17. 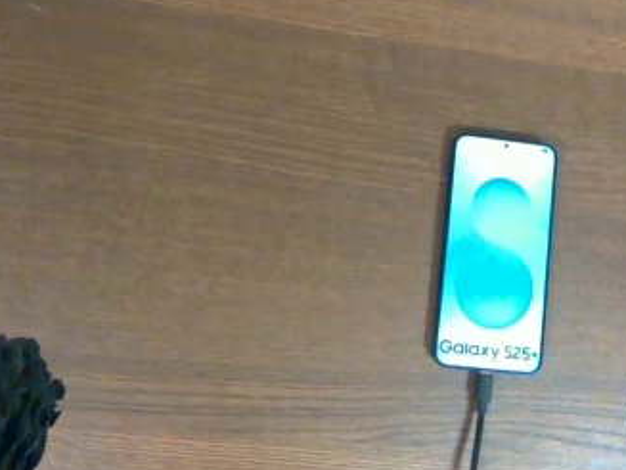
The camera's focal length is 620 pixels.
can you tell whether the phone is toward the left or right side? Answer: right
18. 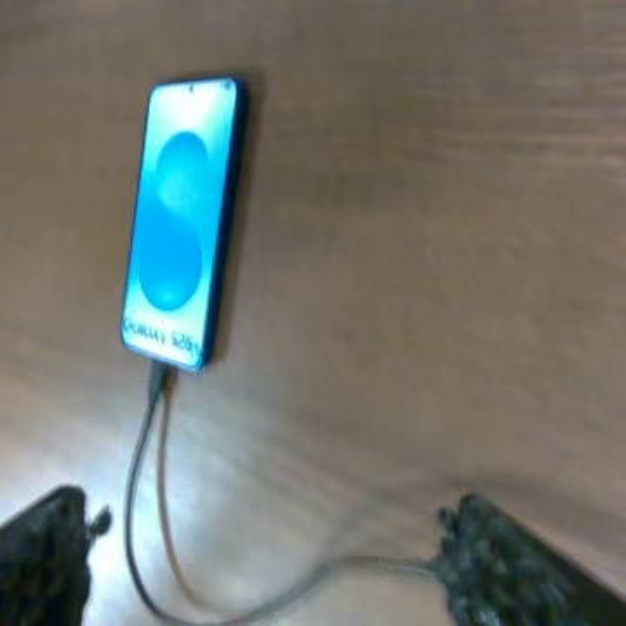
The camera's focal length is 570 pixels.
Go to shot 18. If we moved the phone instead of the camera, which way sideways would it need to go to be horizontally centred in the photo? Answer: right
